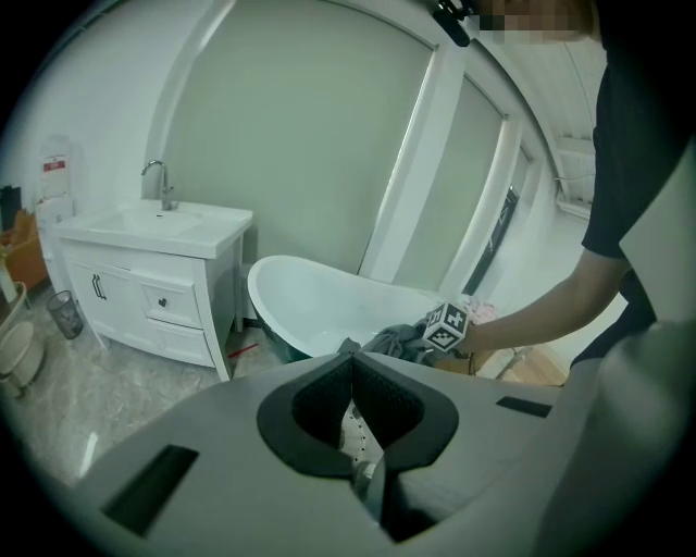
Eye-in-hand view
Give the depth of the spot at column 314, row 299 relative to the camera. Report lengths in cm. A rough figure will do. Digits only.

104

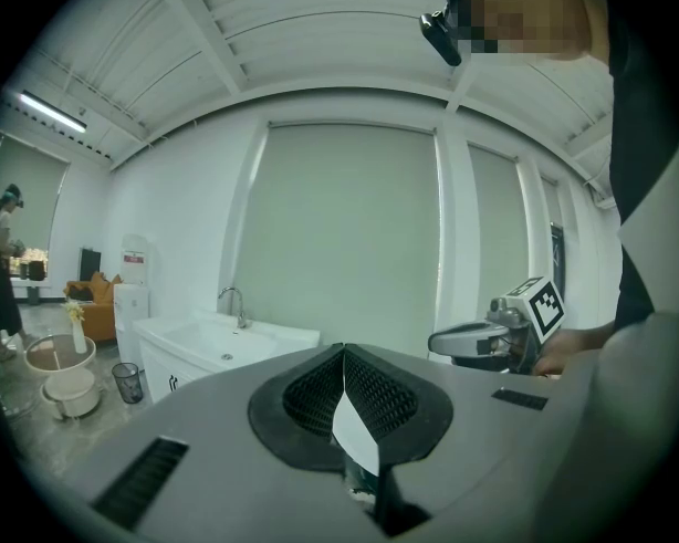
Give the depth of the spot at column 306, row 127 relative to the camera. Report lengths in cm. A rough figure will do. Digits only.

127

